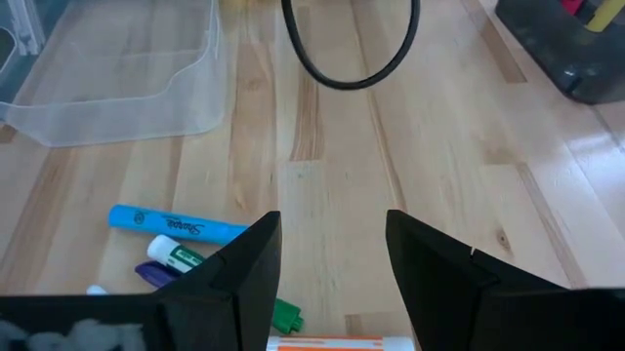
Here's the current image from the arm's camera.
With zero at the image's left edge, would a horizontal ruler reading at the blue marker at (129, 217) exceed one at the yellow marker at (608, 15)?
no

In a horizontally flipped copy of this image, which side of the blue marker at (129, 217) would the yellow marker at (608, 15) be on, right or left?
left

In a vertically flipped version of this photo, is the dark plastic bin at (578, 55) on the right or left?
right

